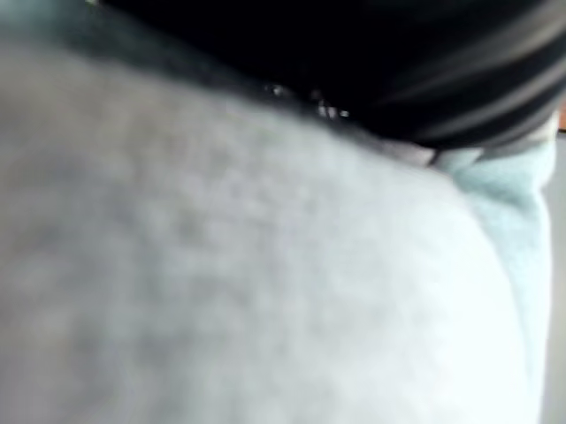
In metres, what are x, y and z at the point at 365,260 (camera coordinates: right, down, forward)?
(0.022, 0.012, 0.078)

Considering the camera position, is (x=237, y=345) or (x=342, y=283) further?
(x=342, y=283)

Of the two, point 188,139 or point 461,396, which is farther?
point 461,396

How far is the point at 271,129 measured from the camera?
80 millimetres

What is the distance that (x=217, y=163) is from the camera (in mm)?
51

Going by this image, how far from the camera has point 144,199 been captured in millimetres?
51

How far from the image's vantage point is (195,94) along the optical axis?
5.3cm

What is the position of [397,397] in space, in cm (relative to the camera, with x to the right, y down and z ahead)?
(2.6, 4.3, 6.5)

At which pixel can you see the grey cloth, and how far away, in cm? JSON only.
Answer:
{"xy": [265, 283], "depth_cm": 4.6}

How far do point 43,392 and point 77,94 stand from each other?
4.4 cm

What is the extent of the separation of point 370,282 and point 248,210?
0.142ft

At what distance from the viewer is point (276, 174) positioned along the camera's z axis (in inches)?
2.55

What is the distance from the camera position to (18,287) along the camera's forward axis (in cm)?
3.5

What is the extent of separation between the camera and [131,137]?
46 mm

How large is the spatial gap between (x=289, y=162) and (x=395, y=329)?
0.174 ft

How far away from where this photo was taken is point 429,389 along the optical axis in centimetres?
6.9

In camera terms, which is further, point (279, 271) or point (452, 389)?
point (452, 389)
